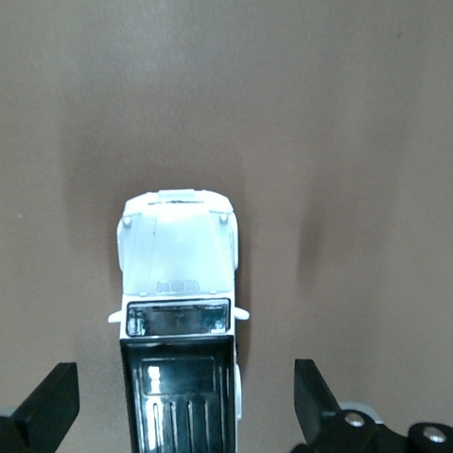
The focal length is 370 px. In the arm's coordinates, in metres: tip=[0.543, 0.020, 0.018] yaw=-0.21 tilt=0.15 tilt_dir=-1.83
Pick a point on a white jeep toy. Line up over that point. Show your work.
White jeep toy: pixel (178, 284)
Where the gripper would land: (187, 369)
Gap right in the image ≈ -0.002 m
Gap up in the image ≈ 0.044 m
Image right, in the arm's axes = (cos(yaw), sin(yaw)) = (cos(-0.21), sin(-0.21)) = (0.978, -0.208)
Image up, in the arm's axes = (-sin(yaw), cos(yaw)) = (0.208, 0.978)
Move = gap right * image right + gap up * image up = -0.002 * (0.978, -0.208) + 0.044 * (0.208, 0.978) = (0.007, 0.043) m
Goal = tip + move = (0.543, 0.020) + (0.007, 0.043) = (0.550, 0.063) m
Distance to move = sqrt(0.007^2 + 0.043^2) = 0.044 m
Lined up already (within 0.02 m)? 0.044 >= 0.02, so no
